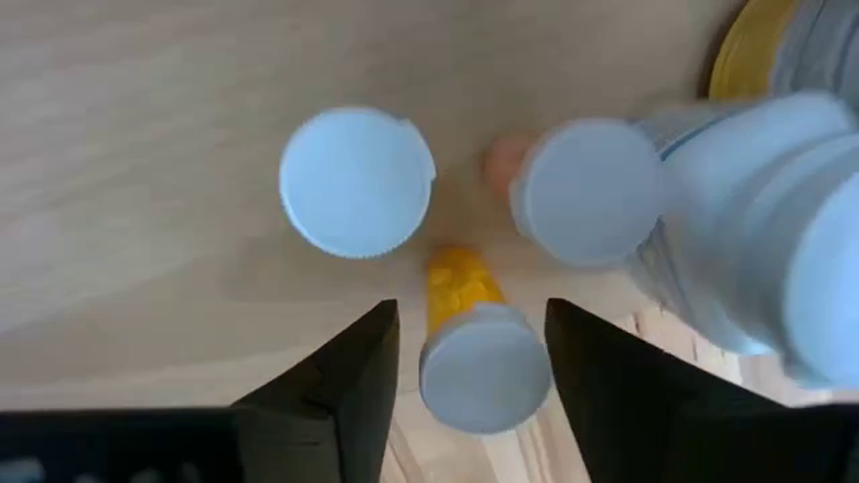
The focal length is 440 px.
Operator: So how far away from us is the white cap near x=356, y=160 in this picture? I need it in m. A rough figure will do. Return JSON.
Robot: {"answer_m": 0.07}
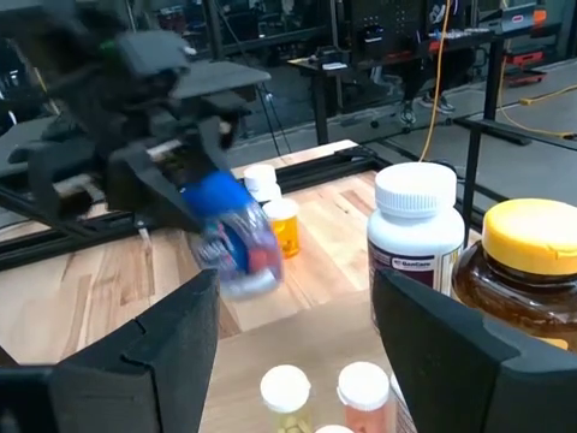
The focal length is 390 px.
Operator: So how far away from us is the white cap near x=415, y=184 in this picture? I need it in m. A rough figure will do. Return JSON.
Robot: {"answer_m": 0.24}
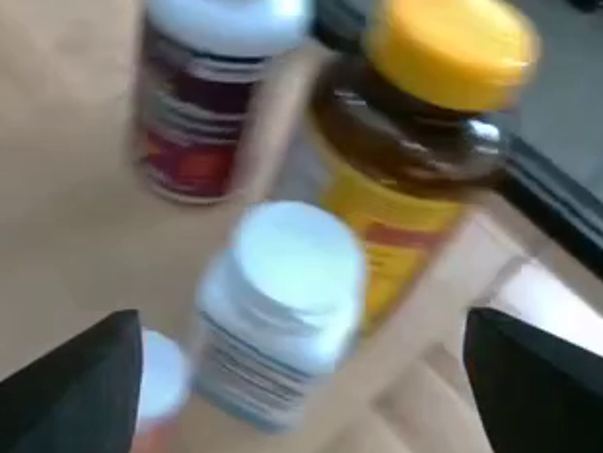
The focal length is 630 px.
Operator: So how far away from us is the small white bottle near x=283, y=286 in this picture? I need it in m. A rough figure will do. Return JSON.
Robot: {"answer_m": 0.18}
